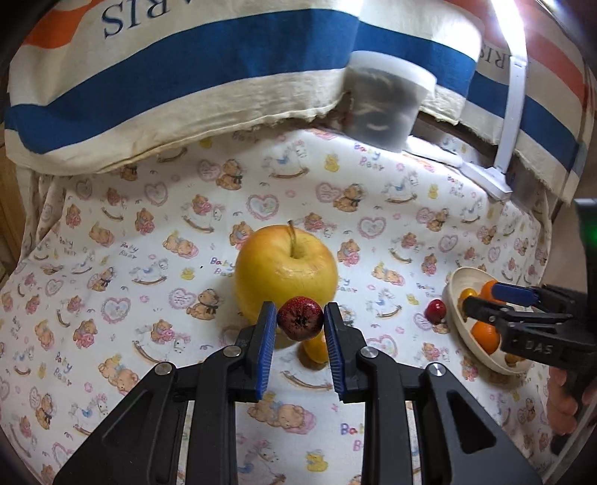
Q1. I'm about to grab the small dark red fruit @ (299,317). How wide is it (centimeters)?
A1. approx. 2.5 centimeters

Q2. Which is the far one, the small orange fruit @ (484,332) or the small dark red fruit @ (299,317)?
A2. the small orange fruit

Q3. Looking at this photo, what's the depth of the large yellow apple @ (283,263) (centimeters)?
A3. approx. 16.2 centimeters

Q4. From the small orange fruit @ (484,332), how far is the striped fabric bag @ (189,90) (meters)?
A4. approx. 0.370 meters

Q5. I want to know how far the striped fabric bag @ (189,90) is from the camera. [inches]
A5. approx. 5.5 inches

